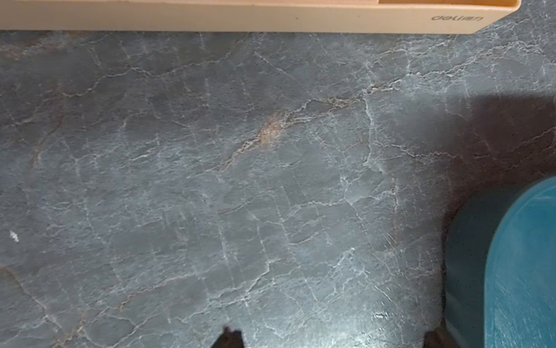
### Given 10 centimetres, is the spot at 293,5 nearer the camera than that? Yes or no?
No

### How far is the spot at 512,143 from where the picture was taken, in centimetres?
23.2 centimetres

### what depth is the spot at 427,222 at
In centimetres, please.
23.2 centimetres

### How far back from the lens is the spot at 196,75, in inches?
8.7 inches

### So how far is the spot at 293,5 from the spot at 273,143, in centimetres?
7.8 centimetres

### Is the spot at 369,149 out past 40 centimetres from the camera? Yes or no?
No

